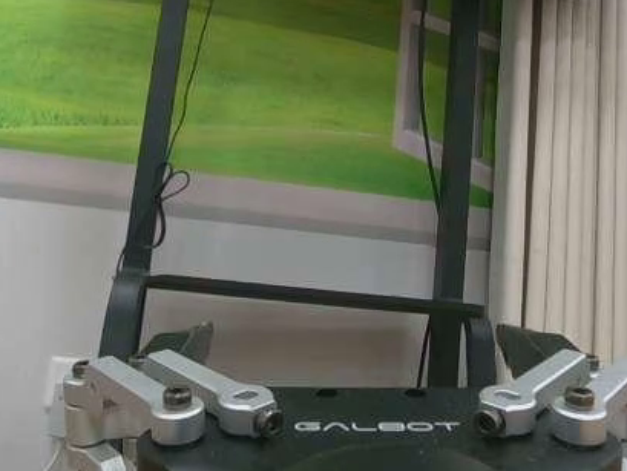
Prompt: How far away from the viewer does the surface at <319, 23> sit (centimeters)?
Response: 114.9 cm

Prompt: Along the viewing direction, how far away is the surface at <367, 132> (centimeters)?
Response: 115.1 cm

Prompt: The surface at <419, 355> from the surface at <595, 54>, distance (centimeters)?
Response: 65.6 cm

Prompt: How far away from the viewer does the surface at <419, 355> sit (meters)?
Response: 1.136 m

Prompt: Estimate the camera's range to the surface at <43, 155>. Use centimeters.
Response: 105.0 cm

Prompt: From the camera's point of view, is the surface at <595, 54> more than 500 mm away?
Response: yes

